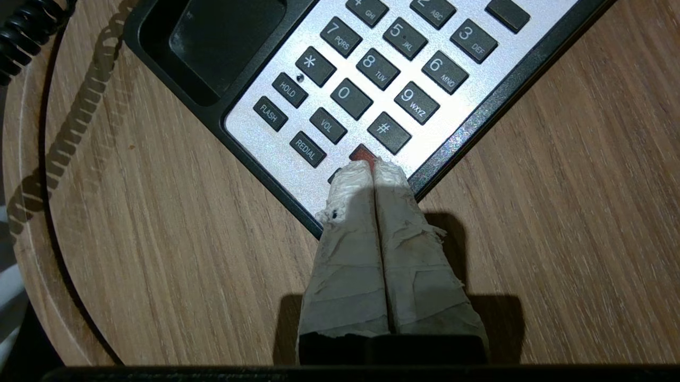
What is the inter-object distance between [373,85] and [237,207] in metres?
0.093

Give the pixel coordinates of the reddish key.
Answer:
(363, 154)

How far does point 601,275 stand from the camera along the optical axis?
0.155 meters

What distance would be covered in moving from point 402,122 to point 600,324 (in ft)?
0.423

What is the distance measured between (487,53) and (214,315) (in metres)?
0.170

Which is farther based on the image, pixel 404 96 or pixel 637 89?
pixel 637 89

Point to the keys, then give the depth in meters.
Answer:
(372, 69), 0.132 meters

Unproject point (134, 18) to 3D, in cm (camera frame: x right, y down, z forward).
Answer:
(-9.5, -8.0, 15.6)

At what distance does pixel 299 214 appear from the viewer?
0.141 meters

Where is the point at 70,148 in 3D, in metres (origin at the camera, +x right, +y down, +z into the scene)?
(-0.151, -0.025, 0.190)

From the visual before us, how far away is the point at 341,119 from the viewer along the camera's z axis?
13.6 cm

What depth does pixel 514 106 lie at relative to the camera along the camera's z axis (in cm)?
16.5

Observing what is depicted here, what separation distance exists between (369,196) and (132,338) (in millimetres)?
158

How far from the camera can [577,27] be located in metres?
0.118

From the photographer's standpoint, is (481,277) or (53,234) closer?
(481,277)

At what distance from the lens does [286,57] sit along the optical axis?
0.461 ft

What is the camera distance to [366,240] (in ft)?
0.297

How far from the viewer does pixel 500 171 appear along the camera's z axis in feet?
0.537

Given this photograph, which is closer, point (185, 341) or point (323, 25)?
point (323, 25)
